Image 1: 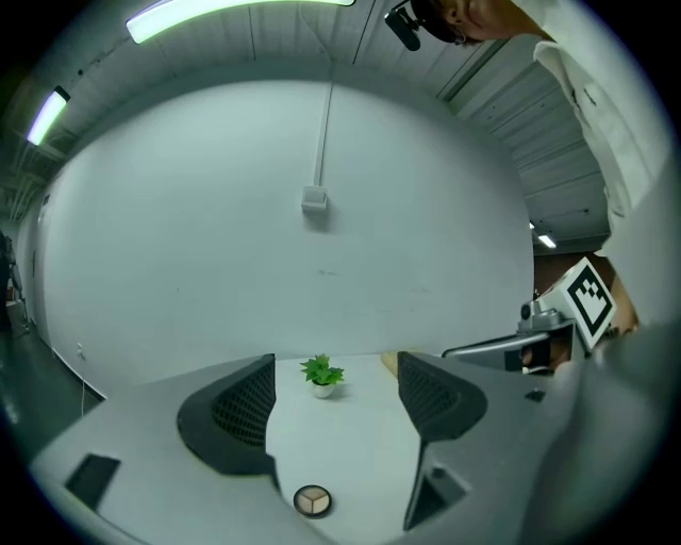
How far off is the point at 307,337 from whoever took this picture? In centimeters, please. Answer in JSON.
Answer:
{"estimate_cm": 56.2}
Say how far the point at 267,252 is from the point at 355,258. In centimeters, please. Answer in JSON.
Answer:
{"estimate_cm": 32.6}
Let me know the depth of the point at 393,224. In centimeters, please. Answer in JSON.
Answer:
{"estimate_cm": 64.0}
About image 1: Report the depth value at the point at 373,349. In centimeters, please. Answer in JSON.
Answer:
{"estimate_cm": 61.1}
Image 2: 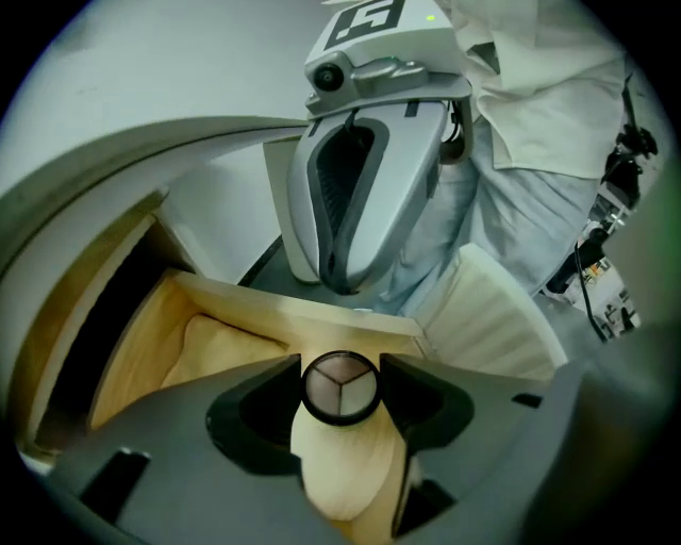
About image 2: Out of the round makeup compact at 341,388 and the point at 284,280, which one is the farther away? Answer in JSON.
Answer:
{"estimate": "point at 284,280"}
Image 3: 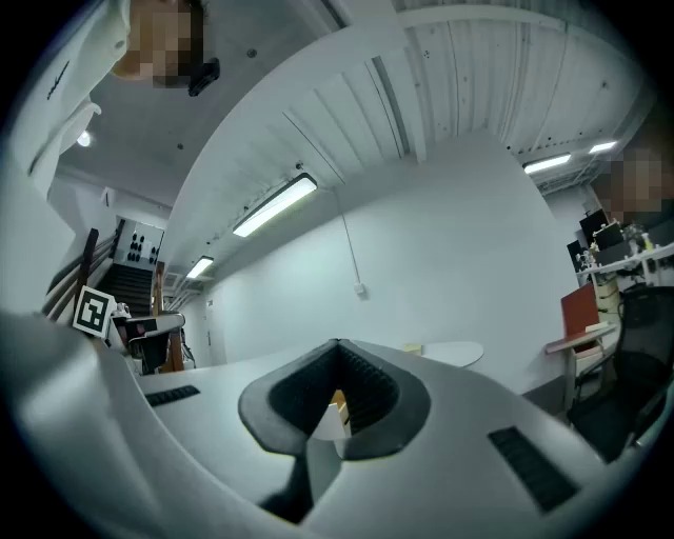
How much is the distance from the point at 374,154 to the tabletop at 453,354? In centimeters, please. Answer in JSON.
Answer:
{"estimate_cm": 190.5}
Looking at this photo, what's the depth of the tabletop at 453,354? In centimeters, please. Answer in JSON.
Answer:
{"estimate_cm": 74.6}
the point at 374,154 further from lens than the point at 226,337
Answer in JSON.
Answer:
{"estimate": false}
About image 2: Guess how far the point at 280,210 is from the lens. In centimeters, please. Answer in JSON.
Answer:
{"estimate_cm": 59.1}
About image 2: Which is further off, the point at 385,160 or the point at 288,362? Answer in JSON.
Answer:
{"estimate": "point at 288,362"}
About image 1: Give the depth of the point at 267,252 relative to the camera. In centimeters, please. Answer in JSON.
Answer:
{"estimate_cm": 54.2}
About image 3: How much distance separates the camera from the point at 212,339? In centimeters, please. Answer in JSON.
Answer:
{"estimate_cm": 301.7}
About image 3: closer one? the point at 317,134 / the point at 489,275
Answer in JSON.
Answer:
{"estimate": "point at 489,275"}
